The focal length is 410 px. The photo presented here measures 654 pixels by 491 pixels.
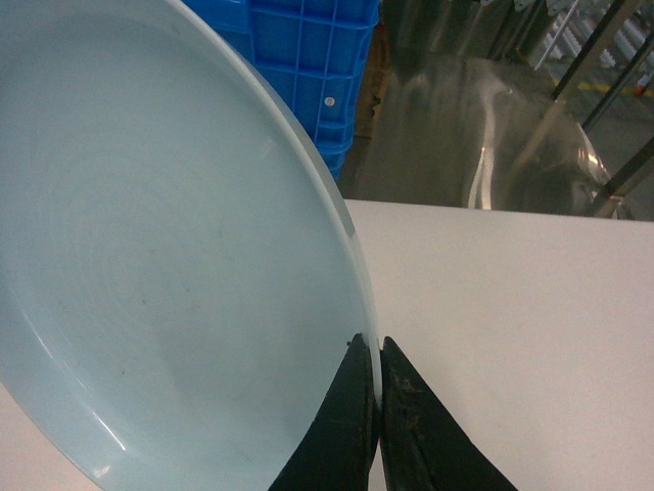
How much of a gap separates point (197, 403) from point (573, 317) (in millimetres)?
408

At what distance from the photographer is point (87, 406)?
0.170 m

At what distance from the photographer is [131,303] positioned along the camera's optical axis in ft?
0.470

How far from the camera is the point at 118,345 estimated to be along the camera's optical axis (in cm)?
15.8

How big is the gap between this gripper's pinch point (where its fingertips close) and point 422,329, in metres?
0.305

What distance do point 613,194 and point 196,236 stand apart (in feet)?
3.895

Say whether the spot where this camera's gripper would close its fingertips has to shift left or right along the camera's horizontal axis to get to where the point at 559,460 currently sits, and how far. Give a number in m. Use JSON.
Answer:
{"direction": "right", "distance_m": 0.179}

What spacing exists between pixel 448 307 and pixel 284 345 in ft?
1.059

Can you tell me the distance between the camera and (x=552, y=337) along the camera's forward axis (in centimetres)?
40.9

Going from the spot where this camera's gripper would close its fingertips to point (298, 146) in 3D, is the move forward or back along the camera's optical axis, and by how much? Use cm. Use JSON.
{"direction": "back", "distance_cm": 2.6}

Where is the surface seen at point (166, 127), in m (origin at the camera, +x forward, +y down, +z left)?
(0.106, -0.033, 0.044)

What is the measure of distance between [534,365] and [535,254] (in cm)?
14.1

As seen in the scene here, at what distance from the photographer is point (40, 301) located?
0.163 metres

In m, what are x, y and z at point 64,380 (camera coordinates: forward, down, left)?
(0.170, 0.052, 0.112)

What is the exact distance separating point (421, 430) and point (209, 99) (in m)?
0.085

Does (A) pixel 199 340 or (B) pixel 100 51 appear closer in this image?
(B) pixel 100 51

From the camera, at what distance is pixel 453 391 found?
0.361 m

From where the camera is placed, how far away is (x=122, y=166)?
0.387ft

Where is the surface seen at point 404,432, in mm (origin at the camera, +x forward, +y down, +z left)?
(71, 31, -12)

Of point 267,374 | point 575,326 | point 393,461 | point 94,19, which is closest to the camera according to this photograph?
point 393,461

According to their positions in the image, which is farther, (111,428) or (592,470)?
(592,470)

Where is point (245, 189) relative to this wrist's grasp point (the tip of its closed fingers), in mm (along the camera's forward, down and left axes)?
(1, -39, 31)

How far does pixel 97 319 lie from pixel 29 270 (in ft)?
0.107

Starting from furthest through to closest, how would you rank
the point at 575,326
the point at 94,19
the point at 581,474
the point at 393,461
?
the point at 575,326
the point at 581,474
the point at 94,19
the point at 393,461

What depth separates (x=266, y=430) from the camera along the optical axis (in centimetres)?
13.5

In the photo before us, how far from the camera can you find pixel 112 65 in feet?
0.344

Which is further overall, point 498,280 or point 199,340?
point 498,280
